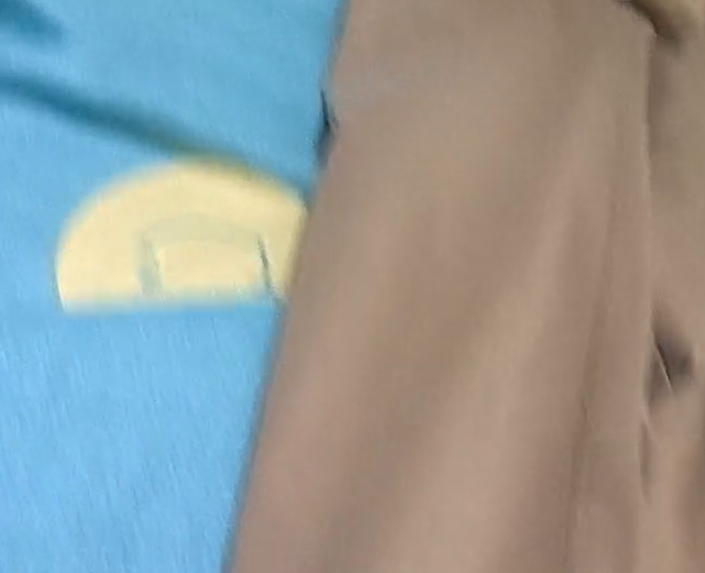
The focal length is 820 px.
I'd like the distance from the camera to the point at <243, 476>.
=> Approximately 0.174 metres
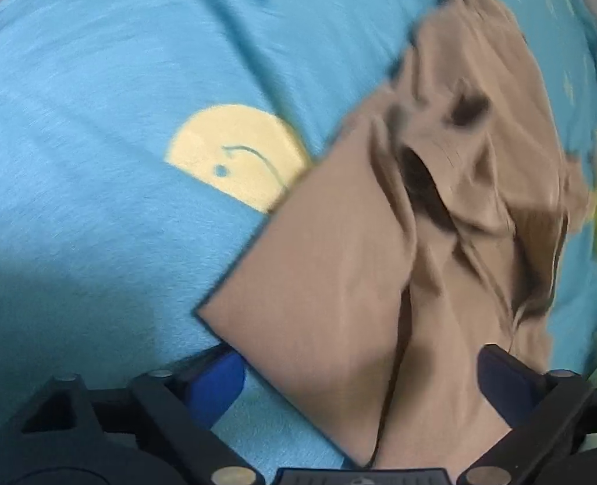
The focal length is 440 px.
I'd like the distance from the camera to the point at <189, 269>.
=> Approximately 0.156 metres
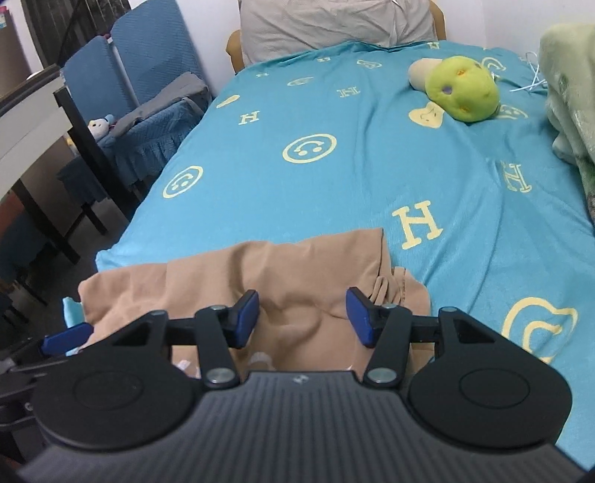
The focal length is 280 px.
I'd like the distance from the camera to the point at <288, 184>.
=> Approximately 0.312 metres
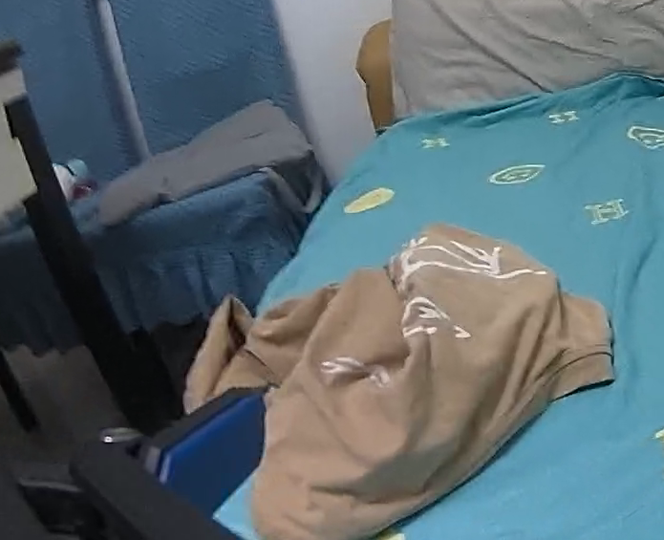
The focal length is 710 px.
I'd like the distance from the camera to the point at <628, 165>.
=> Approximately 0.772 metres
